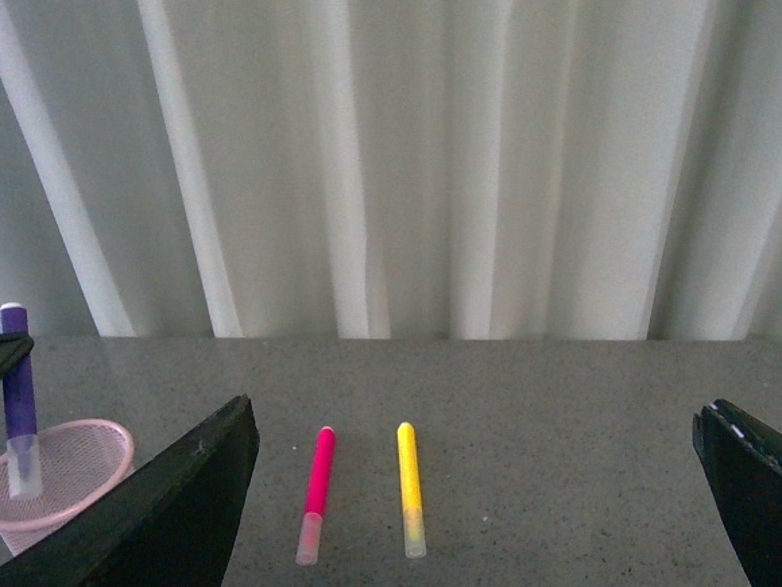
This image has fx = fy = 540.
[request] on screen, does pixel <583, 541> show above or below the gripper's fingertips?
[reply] below
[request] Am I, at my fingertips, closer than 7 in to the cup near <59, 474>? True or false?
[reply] false
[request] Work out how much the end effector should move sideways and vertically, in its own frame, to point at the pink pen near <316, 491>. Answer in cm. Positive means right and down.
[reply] -9.8, 29.3
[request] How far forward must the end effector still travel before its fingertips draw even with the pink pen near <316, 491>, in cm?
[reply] 22.5
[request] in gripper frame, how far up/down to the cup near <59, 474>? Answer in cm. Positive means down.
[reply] 22.9
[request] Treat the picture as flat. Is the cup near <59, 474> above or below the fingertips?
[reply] below
